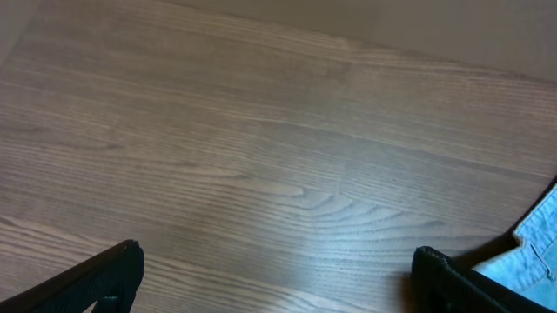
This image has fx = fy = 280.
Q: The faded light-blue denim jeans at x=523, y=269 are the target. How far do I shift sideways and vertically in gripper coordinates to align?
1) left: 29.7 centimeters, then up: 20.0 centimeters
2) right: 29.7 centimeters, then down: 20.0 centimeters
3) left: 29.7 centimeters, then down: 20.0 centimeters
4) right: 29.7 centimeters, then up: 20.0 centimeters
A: 2)
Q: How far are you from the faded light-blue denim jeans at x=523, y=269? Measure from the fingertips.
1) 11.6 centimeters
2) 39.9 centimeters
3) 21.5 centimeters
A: 2)
